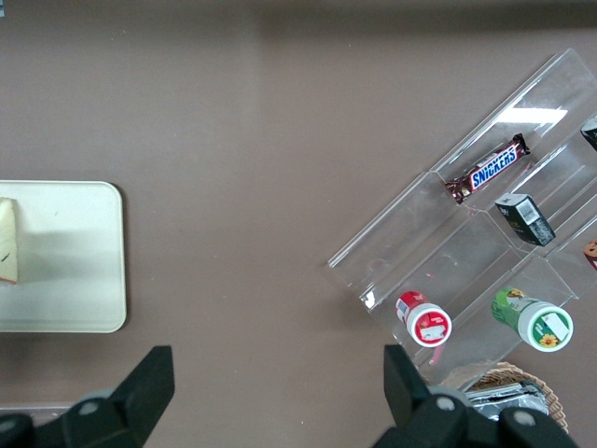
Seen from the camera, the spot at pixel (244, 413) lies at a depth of 0.648 m.
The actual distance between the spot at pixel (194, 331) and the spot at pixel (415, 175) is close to 0.455 m.
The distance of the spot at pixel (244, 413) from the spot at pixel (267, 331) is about 0.152 m.
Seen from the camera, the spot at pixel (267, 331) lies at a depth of 0.631 m.
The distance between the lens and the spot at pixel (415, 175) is 0.609 m.
